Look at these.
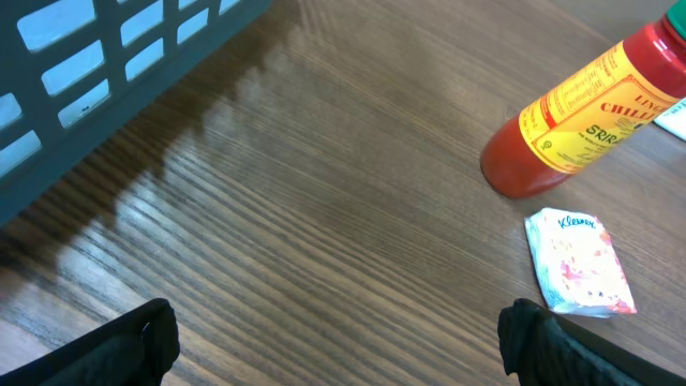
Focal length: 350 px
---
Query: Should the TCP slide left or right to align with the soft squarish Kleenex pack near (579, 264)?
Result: Right
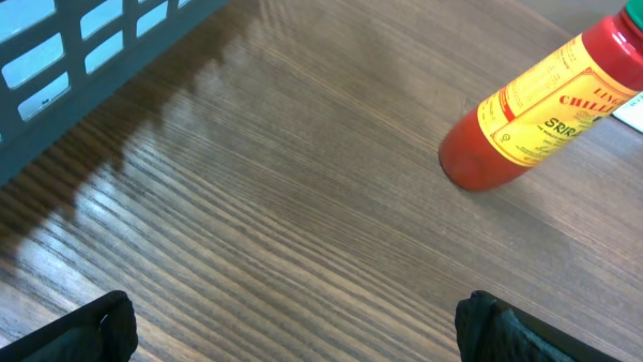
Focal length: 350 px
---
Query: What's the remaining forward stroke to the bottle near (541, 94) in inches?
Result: About 5.6 in
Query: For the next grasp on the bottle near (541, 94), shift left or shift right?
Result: Right
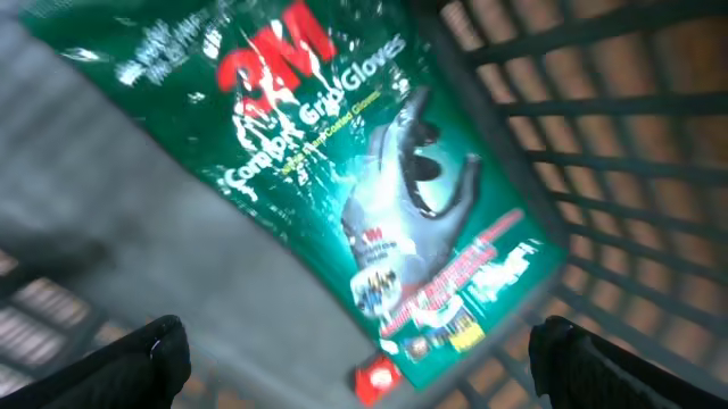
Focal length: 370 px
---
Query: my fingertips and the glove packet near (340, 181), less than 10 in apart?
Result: Yes
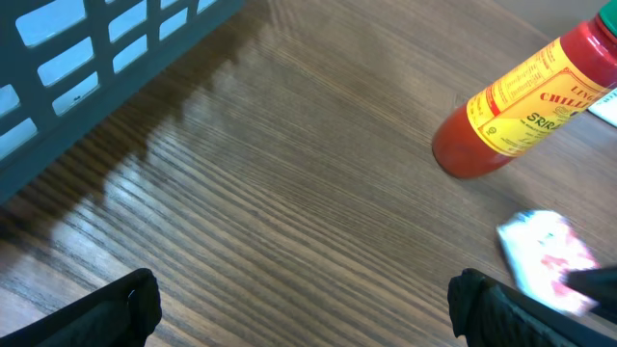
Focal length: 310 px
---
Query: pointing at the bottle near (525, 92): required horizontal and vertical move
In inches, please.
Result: 5.8 in right, 1.2 in up
